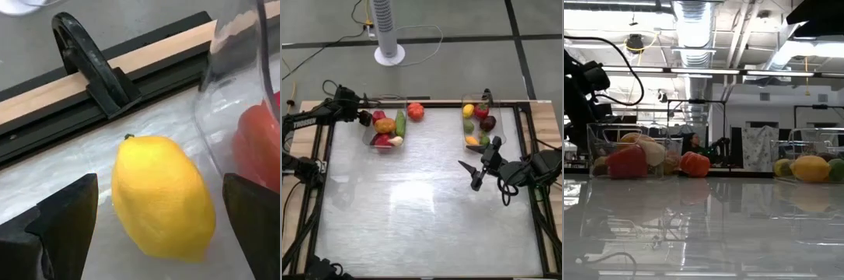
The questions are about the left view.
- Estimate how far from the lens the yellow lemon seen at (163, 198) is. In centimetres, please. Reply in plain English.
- The camera is separated from the yellow lemon seen at (163, 198) by 10.9 centimetres.
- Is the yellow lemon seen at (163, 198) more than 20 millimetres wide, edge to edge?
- yes
